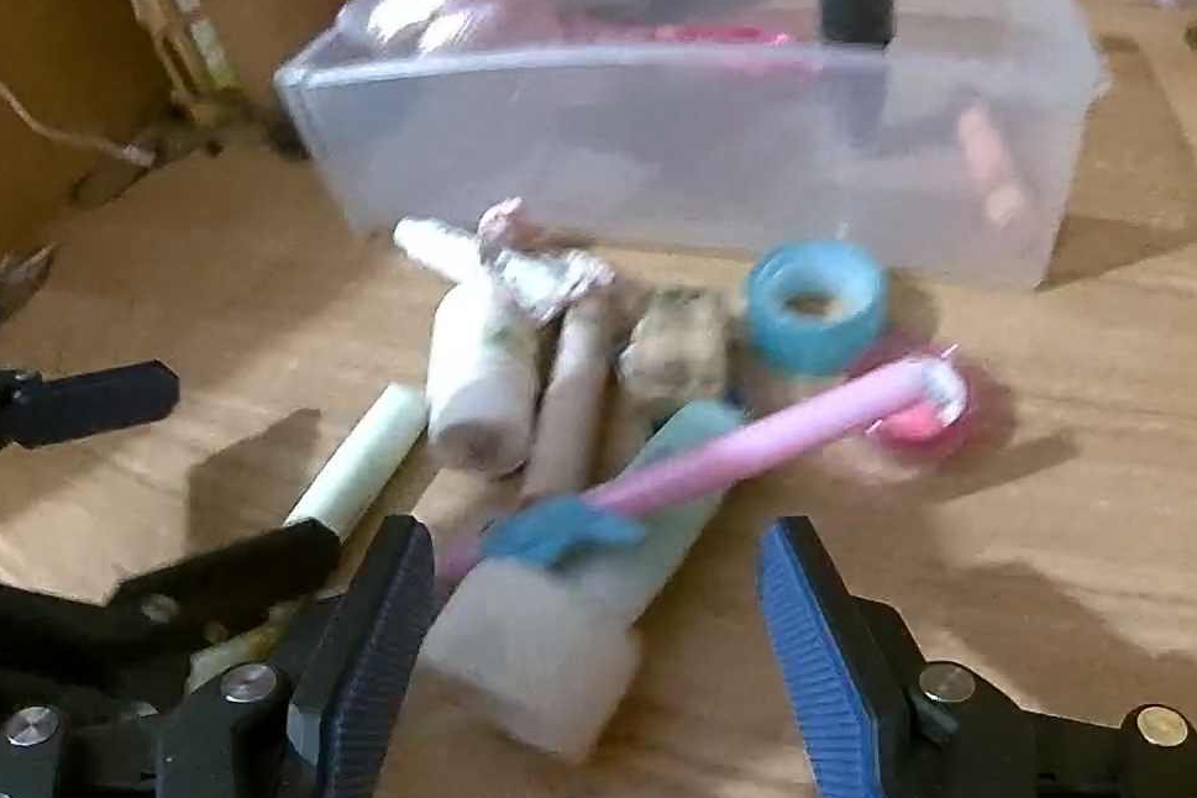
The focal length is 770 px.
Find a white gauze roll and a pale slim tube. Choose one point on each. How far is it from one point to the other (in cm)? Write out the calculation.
White gauze roll: at (478, 361), depth ≈ 19.0 cm
Pale slim tube: at (382, 440), depth ≈ 19.9 cm
Gap across the image ≈ 3.5 cm
Depth gap = 19.9 - 19.0 = 0.9 cm
Distance = sqrt(gap across the image^2 + depth gap^2) = sqrt(3.5^2 + 0.9^2) = 3.6 cm
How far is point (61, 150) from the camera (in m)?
0.407
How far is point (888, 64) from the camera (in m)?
0.168
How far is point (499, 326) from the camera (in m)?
0.199
